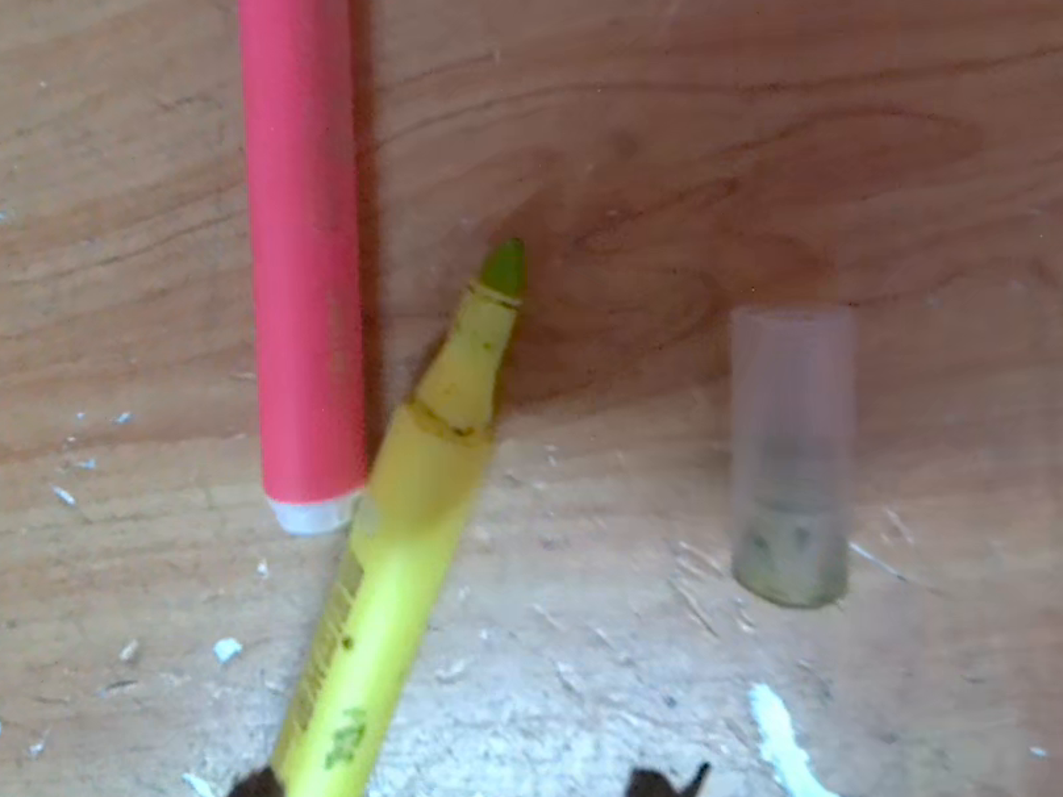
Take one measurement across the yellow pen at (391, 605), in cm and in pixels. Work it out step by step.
Actual size ≈ 1.4 cm
Edges: (334, 584), (427, 619)
Size in pixels = √((427 - 334)² + (619 - 584)²) = 99 px
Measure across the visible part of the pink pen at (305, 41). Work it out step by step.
Actual size ≈ 1.5 cm
Edges: (241, 44), (350, 39)
Size in pixels = √((350 - 241)² + (44 - 39)²) = 109 px
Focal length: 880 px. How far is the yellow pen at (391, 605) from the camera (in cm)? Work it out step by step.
Depth = focal length · actual size / size in pixels = 880 · 1.4 / 99 = 12.4 cm
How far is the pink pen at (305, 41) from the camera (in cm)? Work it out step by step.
Depth = focal length · actual size / size in pixels = 880 · 1.5 / 109 = 12.1 cm
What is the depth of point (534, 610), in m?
0.136
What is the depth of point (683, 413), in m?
0.127
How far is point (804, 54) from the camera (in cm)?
11.7
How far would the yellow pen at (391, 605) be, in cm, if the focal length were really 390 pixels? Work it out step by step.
Depth = focal length · actual size / size in pixels = 390 · 1.4 / 99 = 5.5 cm
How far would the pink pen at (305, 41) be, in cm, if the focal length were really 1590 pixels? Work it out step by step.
Depth = focal length · actual size / size in pixels = 1590 · 1.5 / 109 = 21.9 cm
